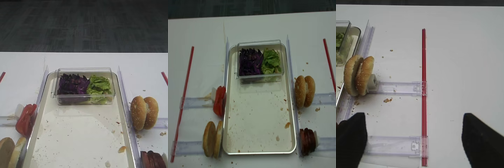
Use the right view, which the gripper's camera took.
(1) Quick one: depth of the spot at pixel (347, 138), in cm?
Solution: Measured from the camera, the spot at pixel (347, 138) is 9.0 cm away.
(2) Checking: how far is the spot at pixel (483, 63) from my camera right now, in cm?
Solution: In this image, the depth of the spot at pixel (483, 63) is roughly 46.0 cm.
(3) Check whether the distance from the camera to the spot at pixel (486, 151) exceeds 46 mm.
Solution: yes
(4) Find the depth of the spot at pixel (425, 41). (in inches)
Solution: The camera sees the spot at pixel (425, 41) at a depth of 19.9 in.
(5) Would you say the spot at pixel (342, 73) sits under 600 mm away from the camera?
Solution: yes
